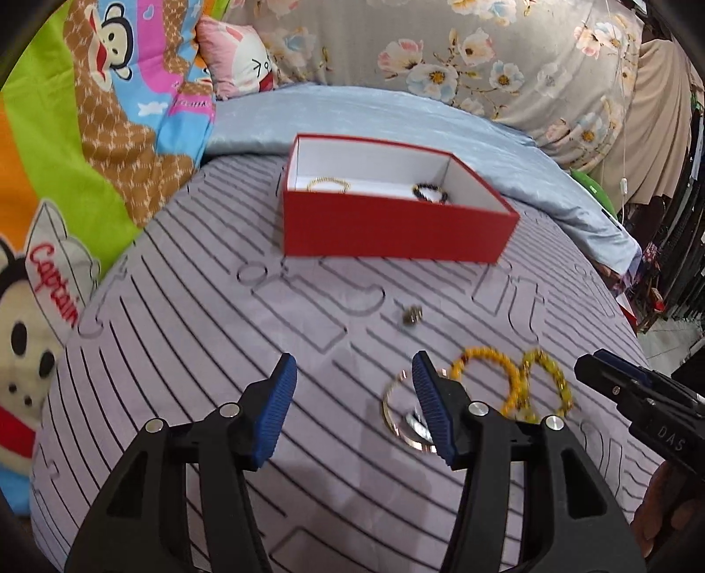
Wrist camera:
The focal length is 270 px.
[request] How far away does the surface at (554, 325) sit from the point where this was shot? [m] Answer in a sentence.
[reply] The depth is 0.221 m.
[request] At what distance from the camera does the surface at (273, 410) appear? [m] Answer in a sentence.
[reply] The camera is 0.083 m from the surface at (273, 410).
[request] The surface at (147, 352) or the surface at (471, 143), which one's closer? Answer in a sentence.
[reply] The surface at (147, 352) is closest.
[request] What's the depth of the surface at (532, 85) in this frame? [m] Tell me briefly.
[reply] Roughly 0.751 m from the viewpoint.
